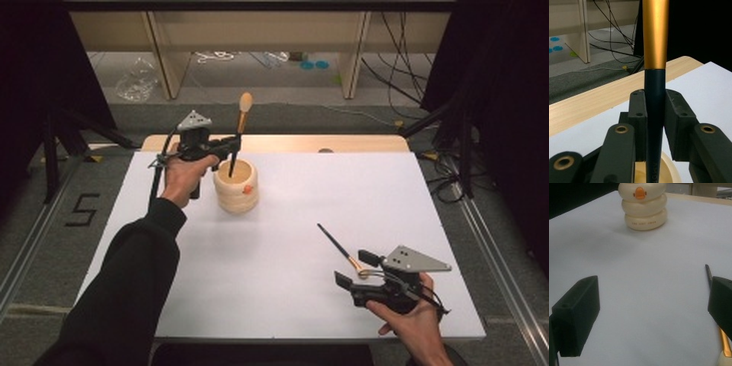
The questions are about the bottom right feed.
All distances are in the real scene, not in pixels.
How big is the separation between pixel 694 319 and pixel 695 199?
0.464 meters

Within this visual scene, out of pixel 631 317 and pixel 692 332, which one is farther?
pixel 631 317

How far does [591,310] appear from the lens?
8.3 centimetres

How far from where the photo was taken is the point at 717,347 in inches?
6.81

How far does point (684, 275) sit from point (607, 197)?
48.1 centimetres

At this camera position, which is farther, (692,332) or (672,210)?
(672,210)

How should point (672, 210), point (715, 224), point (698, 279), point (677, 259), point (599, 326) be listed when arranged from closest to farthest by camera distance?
point (599, 326)
point (698, 279)
point (677, 259)
point (715, 224)
point (672, 210)

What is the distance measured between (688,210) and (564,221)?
14.02 inches

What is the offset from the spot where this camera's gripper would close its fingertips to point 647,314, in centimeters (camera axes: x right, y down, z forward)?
(0.2, 4.5, 10.3)

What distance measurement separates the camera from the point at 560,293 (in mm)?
268

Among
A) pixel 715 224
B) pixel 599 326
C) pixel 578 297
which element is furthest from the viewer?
pixel 715 224

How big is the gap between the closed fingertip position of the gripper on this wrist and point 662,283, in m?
0.142

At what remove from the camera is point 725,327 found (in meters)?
0.089

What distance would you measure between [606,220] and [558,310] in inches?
16.74

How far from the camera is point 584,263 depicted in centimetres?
31.9

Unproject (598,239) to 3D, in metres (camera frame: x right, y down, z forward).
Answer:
(-0.096, -0.082, 0.382)

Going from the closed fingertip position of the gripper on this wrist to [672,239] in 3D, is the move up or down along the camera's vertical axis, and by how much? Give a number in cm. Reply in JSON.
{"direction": "up", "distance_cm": 7.7}

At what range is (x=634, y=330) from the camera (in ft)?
0.661

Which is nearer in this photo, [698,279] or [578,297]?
[578,297]

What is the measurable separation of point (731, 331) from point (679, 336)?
0.366 feet

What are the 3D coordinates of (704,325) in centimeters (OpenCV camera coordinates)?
(7.4, 6.0, 19.2)

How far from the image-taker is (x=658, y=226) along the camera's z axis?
383 mm

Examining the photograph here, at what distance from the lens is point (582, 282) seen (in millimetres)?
87

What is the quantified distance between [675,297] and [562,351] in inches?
7.07

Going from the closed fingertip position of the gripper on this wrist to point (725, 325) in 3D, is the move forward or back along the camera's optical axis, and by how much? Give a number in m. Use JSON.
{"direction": "back", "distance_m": 0.024}

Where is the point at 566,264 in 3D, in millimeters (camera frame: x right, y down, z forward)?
(-145, -19, 325)

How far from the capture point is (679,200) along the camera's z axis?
48.3 centimetres
